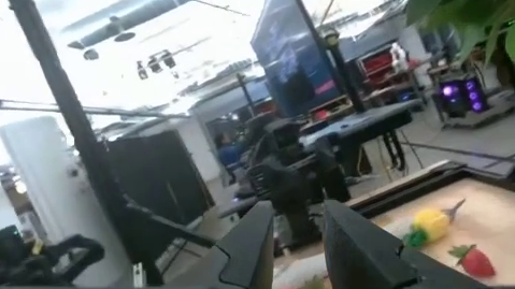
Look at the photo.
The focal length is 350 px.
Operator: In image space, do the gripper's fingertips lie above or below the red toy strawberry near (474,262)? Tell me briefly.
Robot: In the picture, the gripper's fingertips are above the red toy strawberry near (474,262).
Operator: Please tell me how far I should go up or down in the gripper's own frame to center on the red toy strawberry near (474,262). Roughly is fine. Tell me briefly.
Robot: 22 cm down.
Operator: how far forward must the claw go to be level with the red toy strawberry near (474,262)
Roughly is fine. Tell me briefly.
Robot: It's 25 cm.
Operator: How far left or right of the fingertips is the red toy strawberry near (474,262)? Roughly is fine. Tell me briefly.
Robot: 25 cm to the right or so.
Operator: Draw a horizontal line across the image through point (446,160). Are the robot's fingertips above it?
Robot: No.
